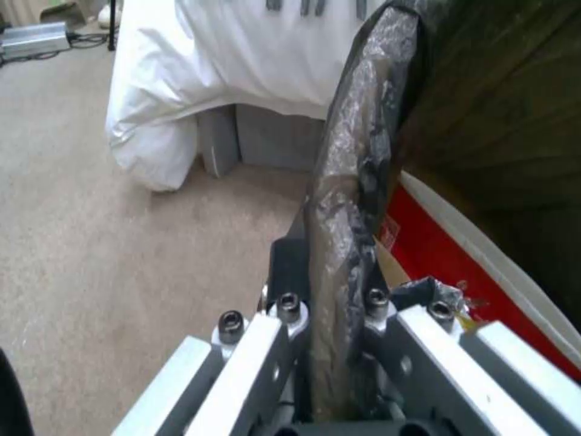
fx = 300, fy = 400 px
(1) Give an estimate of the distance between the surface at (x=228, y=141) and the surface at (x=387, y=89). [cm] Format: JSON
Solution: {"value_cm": 75.2}
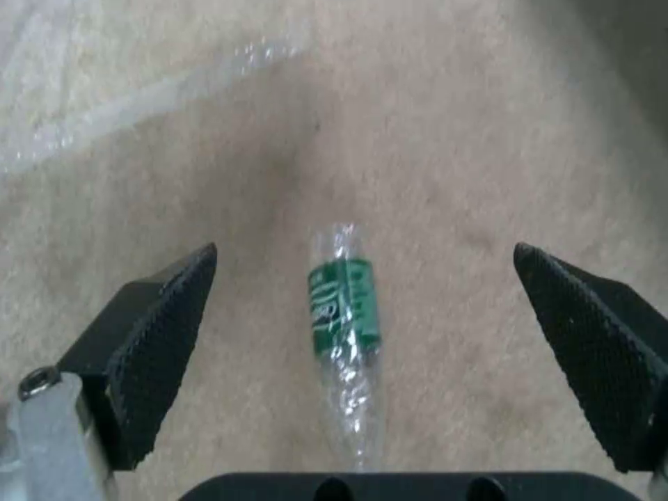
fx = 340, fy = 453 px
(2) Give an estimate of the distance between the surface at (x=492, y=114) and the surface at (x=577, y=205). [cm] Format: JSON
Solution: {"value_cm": 12.7}
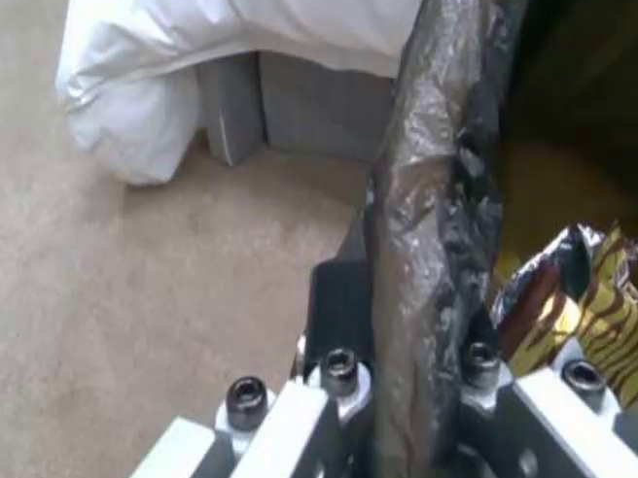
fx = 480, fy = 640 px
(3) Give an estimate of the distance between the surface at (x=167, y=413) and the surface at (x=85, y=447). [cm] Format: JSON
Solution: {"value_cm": 10.2}
